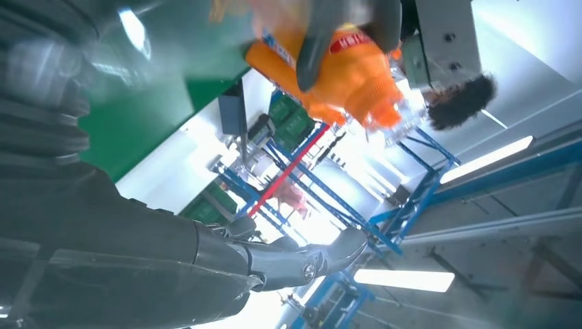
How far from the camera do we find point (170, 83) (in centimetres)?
57.4

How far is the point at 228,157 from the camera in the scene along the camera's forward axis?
121.2 centimetres

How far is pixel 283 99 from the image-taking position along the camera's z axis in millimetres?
2954

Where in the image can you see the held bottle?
[344,66]
